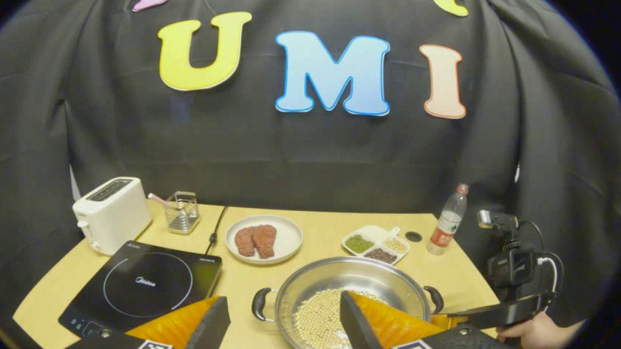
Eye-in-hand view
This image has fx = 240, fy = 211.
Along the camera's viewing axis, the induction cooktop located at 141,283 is 346 millimeters out.
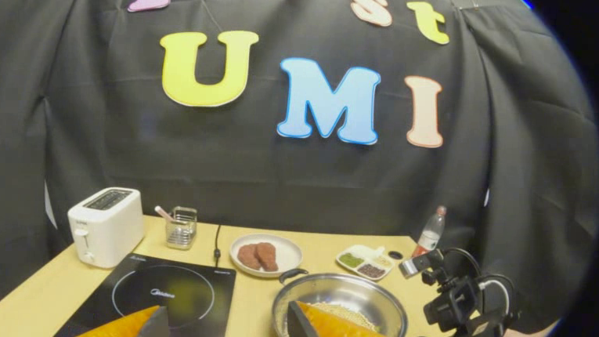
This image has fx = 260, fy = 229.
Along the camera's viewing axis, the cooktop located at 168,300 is 382 millimeters out.
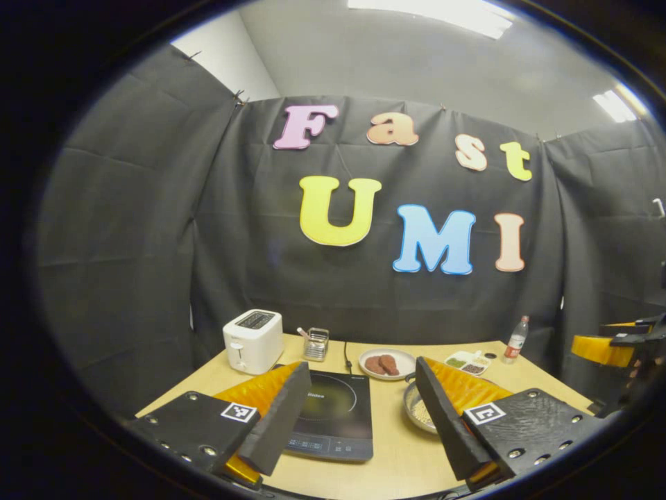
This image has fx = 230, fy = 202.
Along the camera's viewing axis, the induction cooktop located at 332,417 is 372 millimeters out.
